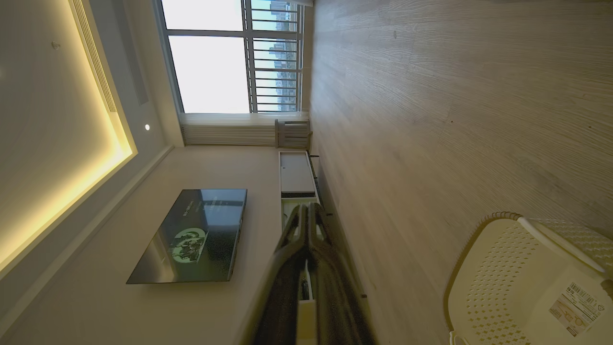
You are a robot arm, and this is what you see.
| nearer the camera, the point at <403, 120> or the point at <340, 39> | The point at <403, 120>. |
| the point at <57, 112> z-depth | 2.4 m. |
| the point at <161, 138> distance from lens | 4.0 m. |
